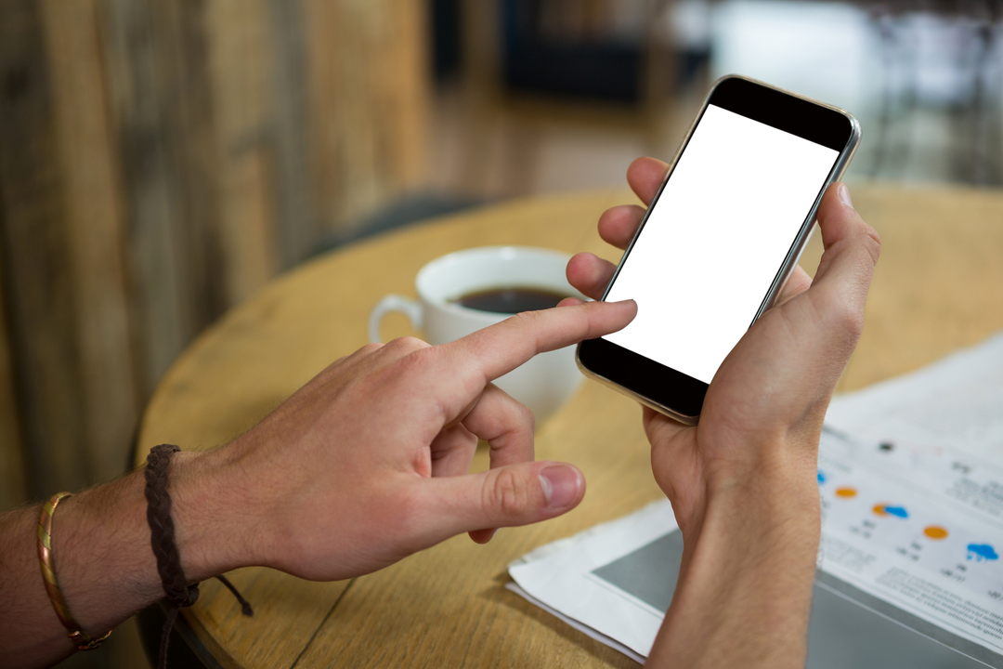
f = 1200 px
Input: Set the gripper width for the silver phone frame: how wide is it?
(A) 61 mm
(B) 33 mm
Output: A
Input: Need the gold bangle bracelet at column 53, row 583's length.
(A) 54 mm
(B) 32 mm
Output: A
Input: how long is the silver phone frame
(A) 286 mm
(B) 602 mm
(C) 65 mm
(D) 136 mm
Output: D
